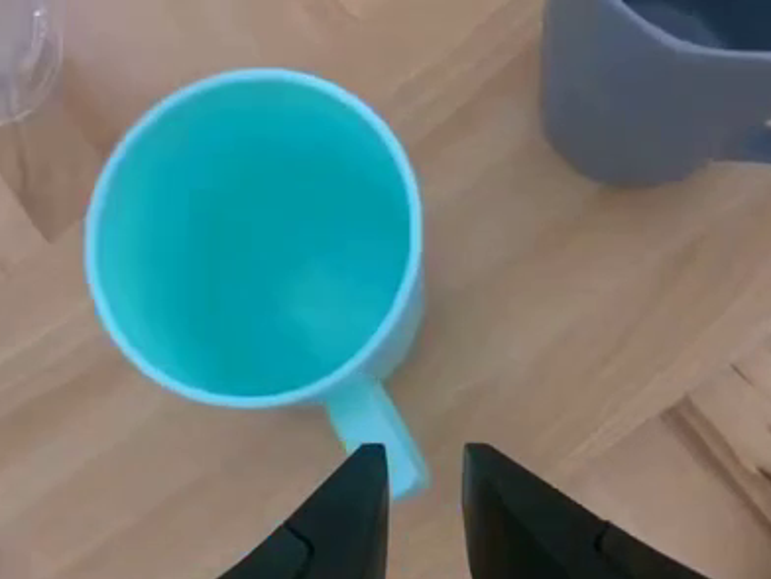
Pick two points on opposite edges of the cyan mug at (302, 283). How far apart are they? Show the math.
Physical span ≈ 8.1 cm
Opposite edges: (92, 289), (420, 281)
Apparent span = √((420 − 92)² + (289 − 281)²) = 328 px
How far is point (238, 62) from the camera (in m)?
0.307
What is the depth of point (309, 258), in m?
0.239
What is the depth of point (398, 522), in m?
0.234
